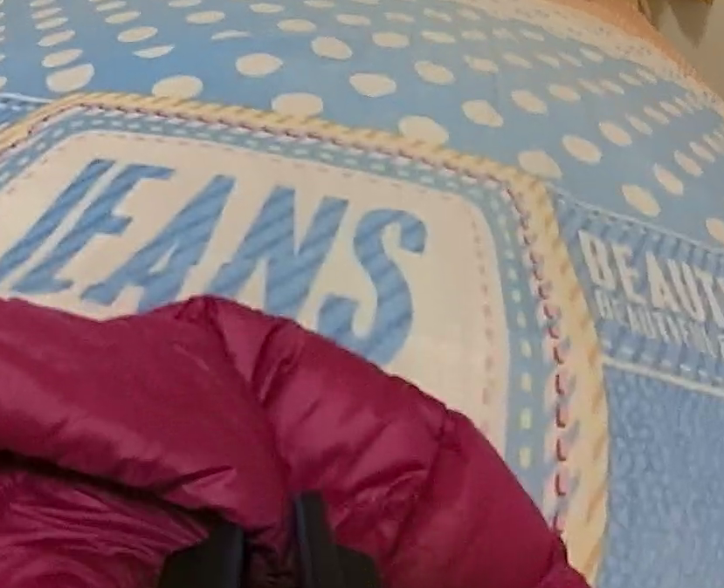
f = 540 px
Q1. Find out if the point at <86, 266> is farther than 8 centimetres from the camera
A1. Yes.

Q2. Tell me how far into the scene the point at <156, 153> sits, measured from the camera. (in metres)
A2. 0.234 metres.

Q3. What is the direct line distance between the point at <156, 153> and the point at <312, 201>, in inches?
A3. 3.1 inches.

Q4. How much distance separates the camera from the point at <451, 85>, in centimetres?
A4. 34.0 centimetres.

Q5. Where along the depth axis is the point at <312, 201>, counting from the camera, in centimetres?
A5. 22.4 centimetres.

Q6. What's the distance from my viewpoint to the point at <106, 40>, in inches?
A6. 13.0 inches.

